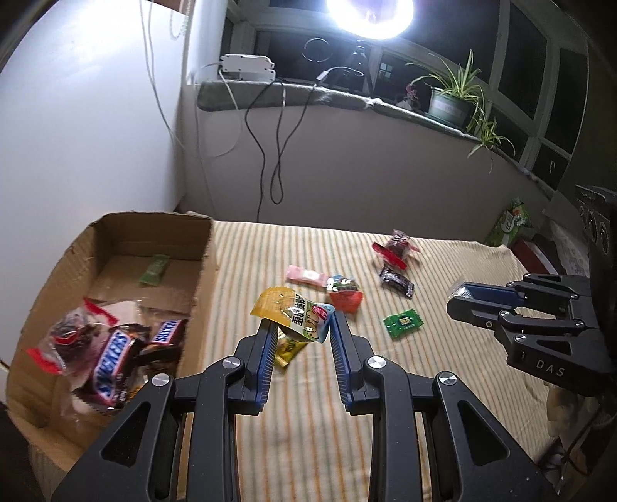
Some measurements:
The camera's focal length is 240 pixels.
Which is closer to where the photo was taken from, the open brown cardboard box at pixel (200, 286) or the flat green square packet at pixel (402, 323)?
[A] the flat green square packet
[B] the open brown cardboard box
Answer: B
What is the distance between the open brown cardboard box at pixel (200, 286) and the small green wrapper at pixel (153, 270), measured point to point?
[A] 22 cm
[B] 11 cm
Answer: B
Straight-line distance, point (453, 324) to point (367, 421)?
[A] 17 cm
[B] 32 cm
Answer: A
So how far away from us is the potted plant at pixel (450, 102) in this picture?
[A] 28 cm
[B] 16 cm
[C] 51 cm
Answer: C
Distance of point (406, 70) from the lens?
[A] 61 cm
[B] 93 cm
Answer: B
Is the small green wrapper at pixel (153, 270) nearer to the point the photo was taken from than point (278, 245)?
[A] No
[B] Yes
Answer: B
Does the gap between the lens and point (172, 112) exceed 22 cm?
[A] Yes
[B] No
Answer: A
